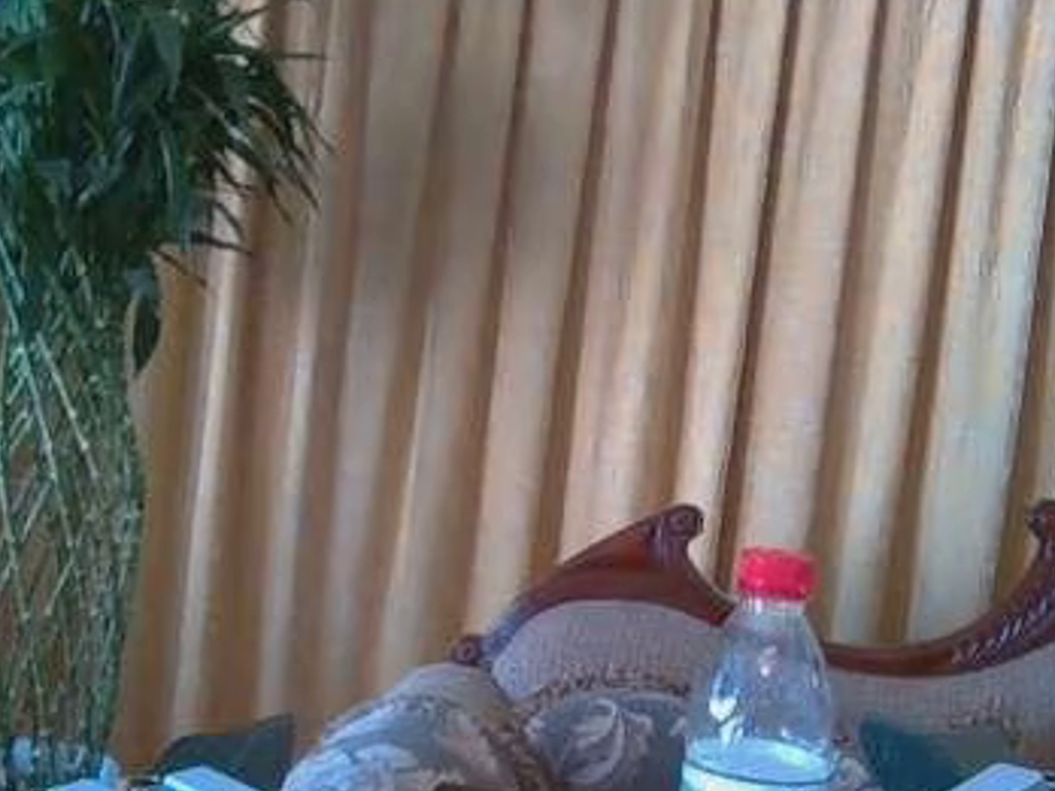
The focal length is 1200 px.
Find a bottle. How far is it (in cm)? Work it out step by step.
Position in the image: (759, 713)
Opposite edges: (703, 692), (830, 698)
Size in pixels = sqrt((830 - 703)^2 + (698 - 692)^2) = 127 px
Real size ≈ 5.4 cm
Depth = focal length * real size / size in pixels = 1200 * 5.4 / 127 = 51.0 cm
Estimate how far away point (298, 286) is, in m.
2.565
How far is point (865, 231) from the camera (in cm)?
238.0
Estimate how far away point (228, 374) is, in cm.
258.6
